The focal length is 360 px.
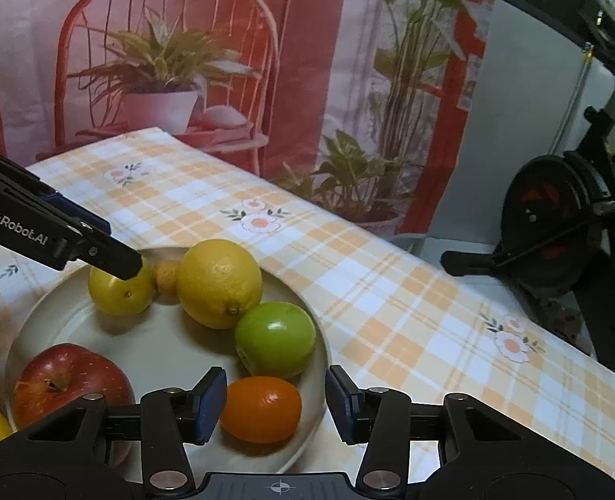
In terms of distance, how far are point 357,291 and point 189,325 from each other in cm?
14.0

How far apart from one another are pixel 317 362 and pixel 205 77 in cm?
57.6

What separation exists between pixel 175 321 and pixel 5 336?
0.137 m

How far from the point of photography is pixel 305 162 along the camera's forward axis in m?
0.775

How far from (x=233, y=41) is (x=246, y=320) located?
565 millimetres

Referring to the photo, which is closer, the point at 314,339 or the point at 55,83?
the point at 314,339

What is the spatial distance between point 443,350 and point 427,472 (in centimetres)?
10.5

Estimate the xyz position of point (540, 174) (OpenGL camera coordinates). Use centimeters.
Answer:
(80.6, 28.1, -104.6)

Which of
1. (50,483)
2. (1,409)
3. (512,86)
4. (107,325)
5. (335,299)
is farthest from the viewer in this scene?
(512,86)

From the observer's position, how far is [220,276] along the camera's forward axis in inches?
8.16

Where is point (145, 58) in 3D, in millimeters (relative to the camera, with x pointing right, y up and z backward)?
(-272, 346, -529)

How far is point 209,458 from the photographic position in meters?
0.160

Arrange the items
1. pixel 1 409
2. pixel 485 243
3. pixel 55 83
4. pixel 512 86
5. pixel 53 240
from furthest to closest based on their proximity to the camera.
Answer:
pixel 485 243, pixel 512 86, pixel 55 83, pixel 1 409, pixel 53 240

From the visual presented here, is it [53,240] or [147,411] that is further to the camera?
[53,240]

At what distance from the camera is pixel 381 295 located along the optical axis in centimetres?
30.1

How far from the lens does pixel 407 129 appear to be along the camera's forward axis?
2.596ft

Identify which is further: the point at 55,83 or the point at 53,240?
the point at 55,83

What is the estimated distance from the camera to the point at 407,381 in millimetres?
229

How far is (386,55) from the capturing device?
673 mm

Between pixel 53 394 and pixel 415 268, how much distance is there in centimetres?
32.0

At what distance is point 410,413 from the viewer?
0.284 feet

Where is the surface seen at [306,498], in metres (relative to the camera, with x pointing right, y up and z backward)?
(0.001, -0.041, -0.050)

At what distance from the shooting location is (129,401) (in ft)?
0.439
